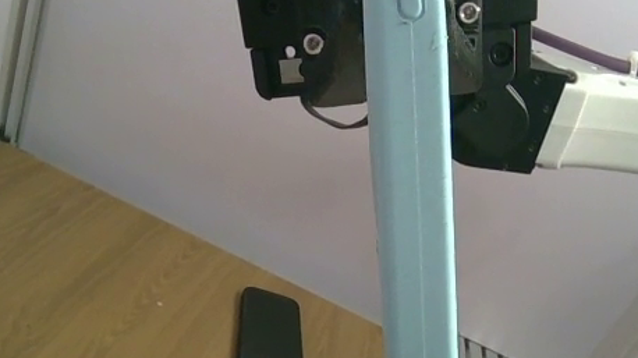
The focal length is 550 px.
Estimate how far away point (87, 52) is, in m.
0.72
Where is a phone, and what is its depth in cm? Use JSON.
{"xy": [270, 347], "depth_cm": 61.5}
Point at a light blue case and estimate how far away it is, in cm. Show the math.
Position in the image: (404, 4)
Endpoints: (375, 198), (452, 196)
Span in pixels = √((452 - 375)² + (198 - 196)²) = 77 px
Actual span ≈ 1.2 cm
Distance from the camera = focal length × actual span / span in pixels = 550 × 1.2 / 77 = 8.6 cm
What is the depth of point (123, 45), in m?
0.71
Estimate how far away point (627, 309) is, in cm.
45.6
